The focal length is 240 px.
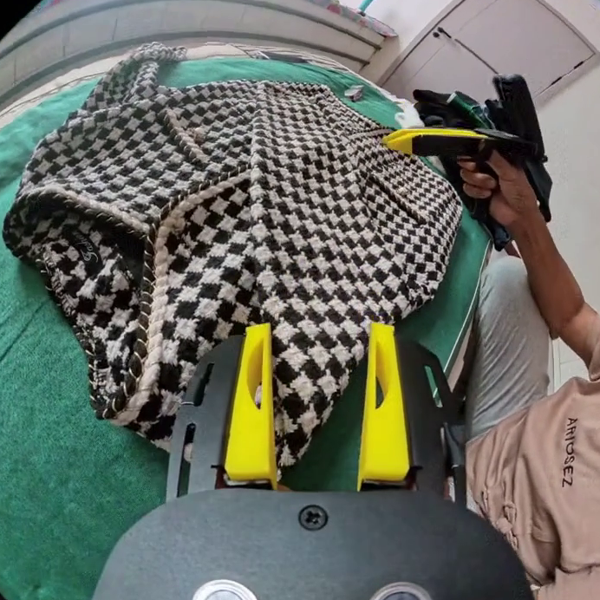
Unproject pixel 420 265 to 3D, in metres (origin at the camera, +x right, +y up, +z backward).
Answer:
(0.148, 0.046, -0.279)

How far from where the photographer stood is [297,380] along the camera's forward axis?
0.145 metres

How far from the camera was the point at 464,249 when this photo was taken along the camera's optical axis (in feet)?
1.267

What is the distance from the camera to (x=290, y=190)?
234mm

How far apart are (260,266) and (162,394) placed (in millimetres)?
109

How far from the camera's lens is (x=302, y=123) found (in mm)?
307

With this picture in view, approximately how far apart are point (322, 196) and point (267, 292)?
142 millimetres

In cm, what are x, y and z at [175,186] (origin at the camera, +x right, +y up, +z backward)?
(-11.4, 10.6, -20.0)

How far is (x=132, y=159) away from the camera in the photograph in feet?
0.621

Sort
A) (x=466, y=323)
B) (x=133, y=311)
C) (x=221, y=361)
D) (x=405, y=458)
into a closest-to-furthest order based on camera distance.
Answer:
(x=405, y=458)
(x=221, y=361)
(x=133, y=311)
(x=466, y=323)

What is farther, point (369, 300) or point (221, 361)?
point (369, 300)

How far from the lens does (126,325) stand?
0.140 m

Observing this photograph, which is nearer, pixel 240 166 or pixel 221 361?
pixel 221 361

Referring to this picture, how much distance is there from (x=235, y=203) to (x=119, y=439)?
20.5 cm

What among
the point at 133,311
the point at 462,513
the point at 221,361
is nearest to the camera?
the point at 462,513

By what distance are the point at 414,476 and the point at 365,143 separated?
1.382ft

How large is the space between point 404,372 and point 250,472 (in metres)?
0.068

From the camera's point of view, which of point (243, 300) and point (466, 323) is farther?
point (466, 323)

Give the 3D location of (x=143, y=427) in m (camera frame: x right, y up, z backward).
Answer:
(-0.085, -0.064, -0.104)

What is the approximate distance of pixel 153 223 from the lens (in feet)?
0.560

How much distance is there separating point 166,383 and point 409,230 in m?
0.323

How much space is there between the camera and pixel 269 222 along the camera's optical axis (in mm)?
201

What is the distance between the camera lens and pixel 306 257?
0.683 feet
